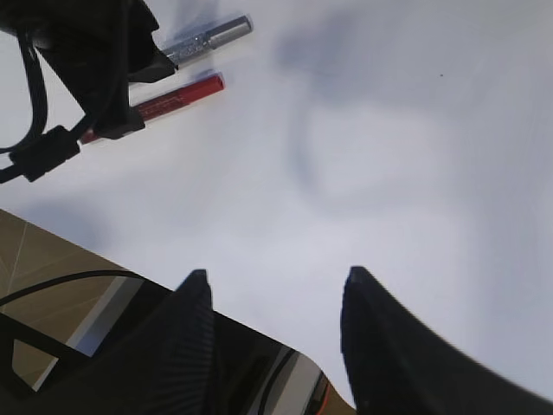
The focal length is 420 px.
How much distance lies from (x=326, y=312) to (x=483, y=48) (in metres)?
0.222

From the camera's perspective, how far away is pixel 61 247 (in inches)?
50.17

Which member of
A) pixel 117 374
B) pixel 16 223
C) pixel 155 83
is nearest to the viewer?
pixel 117 374

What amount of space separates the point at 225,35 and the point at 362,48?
0.337 ft

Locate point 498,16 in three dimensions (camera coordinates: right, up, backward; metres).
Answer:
(0.147, 0.127, -0.279)

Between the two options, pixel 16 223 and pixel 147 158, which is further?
pixel 16 223

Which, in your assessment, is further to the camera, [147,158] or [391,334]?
[147,158]

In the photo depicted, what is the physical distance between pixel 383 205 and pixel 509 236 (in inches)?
3.45

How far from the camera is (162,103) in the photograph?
0.329 metres

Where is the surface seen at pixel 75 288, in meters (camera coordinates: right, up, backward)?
(-0.648, -0.262, -1.398)

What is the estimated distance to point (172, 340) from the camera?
3.25 inches

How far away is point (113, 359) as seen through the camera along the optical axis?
0.077m

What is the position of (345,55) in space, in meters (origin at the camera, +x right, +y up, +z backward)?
(0.050, 0.110, -0.304)

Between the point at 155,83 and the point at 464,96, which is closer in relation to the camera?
the point at 464,96

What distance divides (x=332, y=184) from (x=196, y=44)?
14.9 cm

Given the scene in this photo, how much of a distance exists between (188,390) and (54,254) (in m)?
1.359

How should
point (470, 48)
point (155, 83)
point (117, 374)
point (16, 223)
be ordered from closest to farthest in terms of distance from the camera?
point (117, 374)
point (470, 48)
point (155, 83)
point (16, 223)

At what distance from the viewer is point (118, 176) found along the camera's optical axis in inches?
14.17

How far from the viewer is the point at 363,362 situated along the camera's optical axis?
9.9 centimetres

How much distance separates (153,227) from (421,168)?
0.220 meters

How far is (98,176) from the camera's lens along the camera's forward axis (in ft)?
1.194

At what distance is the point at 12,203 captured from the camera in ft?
1.271

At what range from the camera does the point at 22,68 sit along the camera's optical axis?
0.362 meters
